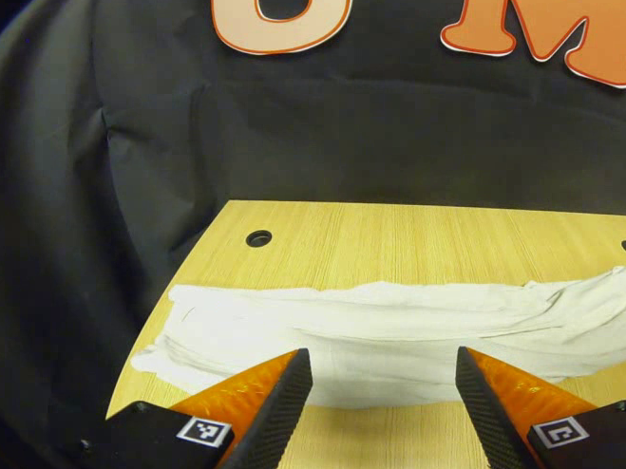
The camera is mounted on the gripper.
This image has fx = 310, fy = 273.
[request] Check which of the surface at [379, 285] and the surface at [383, 194] is farther from the camera.
[reply] surface at [383, 194]
[request] For this image, determine the depth of the surface at [239, 324]. (in m) Roughly is fine. Leave out the unit.
[reply] 0.46
[request] Distance from the surface at [379, 285] to the surface at [492, 127]? (in m) Roughly is fine. Leave out the unit.
[reply] 0.37
